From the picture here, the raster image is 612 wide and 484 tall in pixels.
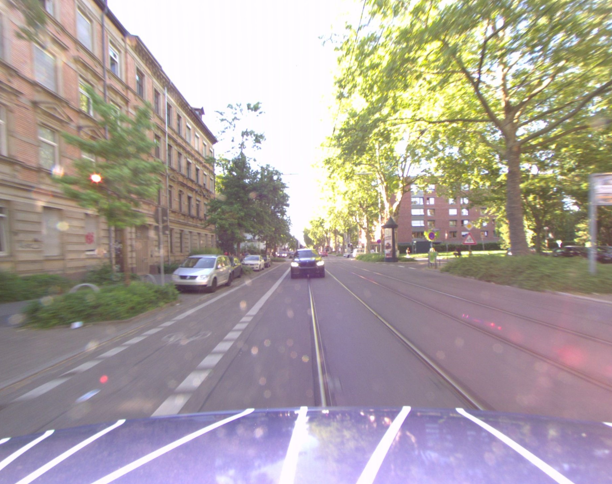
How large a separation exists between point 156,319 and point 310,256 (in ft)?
37.3

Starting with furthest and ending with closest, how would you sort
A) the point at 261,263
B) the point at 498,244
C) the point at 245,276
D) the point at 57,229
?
the point at 498,244, the point at 261,263, the point at 245,276, the point at 57,229

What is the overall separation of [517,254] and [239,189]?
18044mm

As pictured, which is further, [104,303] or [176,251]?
[176,251]

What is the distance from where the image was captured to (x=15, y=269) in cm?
1122

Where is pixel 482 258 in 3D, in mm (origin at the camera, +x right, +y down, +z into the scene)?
(9437, 925, 16279)

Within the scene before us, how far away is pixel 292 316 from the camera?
7.74 metres

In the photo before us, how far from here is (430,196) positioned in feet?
264

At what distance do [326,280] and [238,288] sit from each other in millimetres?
4527

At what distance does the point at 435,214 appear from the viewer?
8041 centimetres

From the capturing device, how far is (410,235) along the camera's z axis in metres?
80.3

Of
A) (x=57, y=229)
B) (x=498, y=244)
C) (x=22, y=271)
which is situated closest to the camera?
(x=22, y=271)

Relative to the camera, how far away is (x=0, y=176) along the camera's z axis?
10873 millimetres

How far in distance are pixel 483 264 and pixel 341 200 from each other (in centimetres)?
2821

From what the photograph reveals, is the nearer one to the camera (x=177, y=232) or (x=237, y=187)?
(x=237, y=187)

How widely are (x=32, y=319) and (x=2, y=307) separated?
405cm

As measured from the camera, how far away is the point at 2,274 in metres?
9.18

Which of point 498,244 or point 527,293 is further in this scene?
point 498,244

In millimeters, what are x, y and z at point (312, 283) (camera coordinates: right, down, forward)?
(315, 2188, 15983)

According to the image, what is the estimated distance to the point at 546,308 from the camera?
8.12 meters

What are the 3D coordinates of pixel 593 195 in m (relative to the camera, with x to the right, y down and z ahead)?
(9.44, -1.52, 10.13)

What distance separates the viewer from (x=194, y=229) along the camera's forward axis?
29.4 meters

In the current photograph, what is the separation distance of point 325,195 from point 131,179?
41.9 metres
